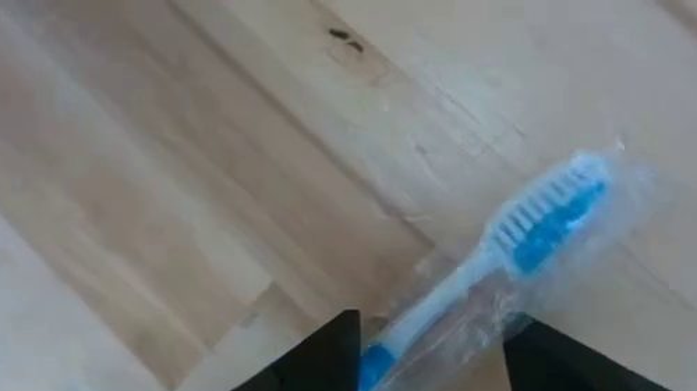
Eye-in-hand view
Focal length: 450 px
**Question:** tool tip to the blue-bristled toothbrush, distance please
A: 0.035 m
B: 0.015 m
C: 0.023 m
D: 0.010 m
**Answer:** A: 0.035 m

